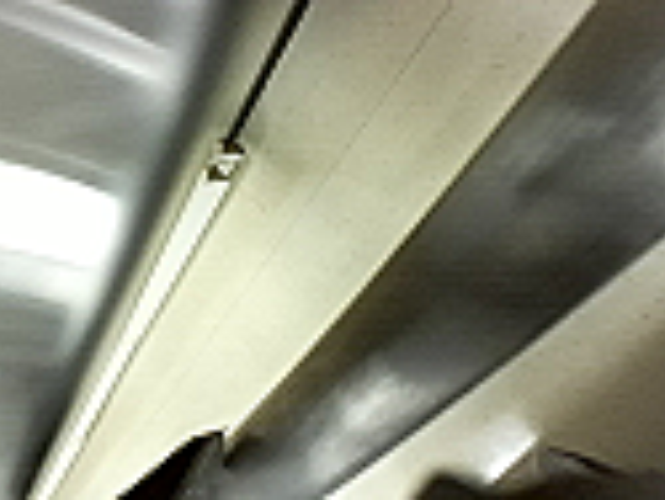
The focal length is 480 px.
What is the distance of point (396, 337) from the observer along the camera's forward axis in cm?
14.0

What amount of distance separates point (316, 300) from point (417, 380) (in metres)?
0.806

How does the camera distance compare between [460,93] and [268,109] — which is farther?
[268,109]

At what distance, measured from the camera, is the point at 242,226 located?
0.978 m

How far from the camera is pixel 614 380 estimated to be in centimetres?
68.7

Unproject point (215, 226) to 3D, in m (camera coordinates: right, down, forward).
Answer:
(-0.247, -0.051, 1.003)

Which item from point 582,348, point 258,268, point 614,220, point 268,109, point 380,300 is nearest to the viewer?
point 614,220

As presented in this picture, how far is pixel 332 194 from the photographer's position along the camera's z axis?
85.9 centimetres

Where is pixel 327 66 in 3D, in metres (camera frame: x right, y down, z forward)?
(-0.009, -0.303, 0.793)

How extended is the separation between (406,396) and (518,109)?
0.084 metres

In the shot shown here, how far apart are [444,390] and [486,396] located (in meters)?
0.716

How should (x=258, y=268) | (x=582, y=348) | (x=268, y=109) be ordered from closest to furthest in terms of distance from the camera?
(x=582, y=348) → (x=268, y=109) → (x=258, y=268)

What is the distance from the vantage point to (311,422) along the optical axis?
5.70 inches

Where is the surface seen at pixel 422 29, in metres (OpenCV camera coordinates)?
(0.133, -0.327, 0.718)

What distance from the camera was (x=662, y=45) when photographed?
0.112 m

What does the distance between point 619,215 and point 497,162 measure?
0.031 metres

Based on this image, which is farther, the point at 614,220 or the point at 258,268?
the point at 258,268

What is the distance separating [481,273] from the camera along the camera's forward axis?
133 mm

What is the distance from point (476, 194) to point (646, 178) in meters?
0.038

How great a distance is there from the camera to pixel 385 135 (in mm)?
784

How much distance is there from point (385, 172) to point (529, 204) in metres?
0.682

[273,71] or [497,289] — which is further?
[273,71]

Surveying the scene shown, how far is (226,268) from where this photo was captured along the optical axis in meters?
1.039
